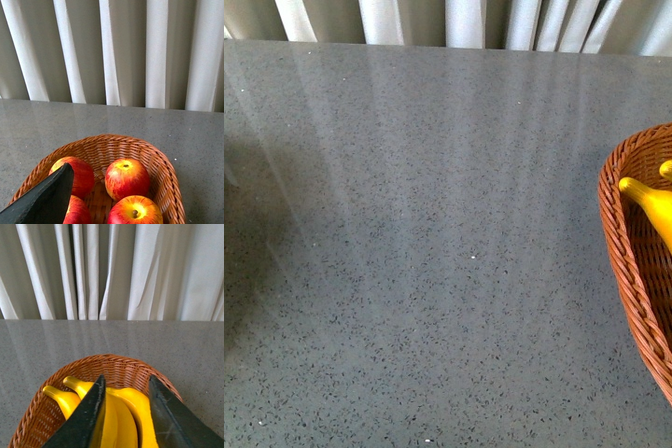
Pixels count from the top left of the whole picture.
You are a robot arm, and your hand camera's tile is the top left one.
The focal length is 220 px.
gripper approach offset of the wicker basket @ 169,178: 6.6 inches.
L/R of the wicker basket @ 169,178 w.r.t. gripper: Right.
